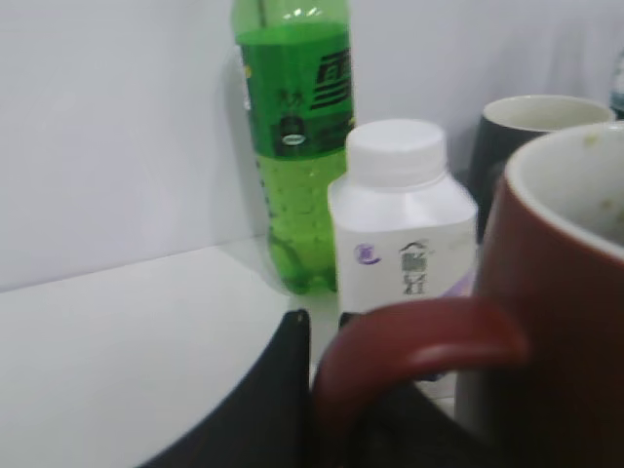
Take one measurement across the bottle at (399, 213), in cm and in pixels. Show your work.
Physical size ~ 6.0 cm
Edge pixels: (333, 220), (476, 206)
Apparent size = sqrt((476 - 333)**2 + (220 - 206)**2) = 144 px
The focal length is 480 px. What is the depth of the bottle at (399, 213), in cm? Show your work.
Depth = focal length * physical size / apparent size = 480 * 6.0 / 144 = 20.0 cm
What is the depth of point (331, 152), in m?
0.257
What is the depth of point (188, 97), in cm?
31.5
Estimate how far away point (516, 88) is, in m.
0.396
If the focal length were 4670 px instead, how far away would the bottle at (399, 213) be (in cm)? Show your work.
Depth = focal length * physical size / apparent size = 4670 * 6.0 / 144 = 194.6 cm
